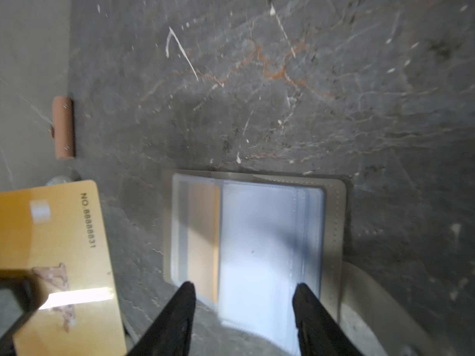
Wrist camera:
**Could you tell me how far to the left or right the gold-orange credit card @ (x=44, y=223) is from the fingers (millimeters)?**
Left by 97 mm

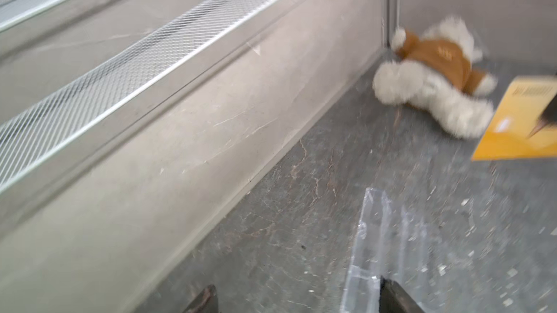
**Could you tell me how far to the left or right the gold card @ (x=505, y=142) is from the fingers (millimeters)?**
Right by 149 mm

